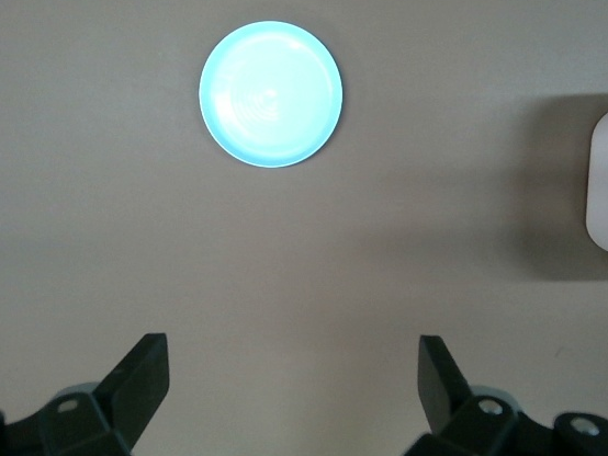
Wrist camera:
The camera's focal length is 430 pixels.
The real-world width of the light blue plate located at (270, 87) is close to 19 centimeters.
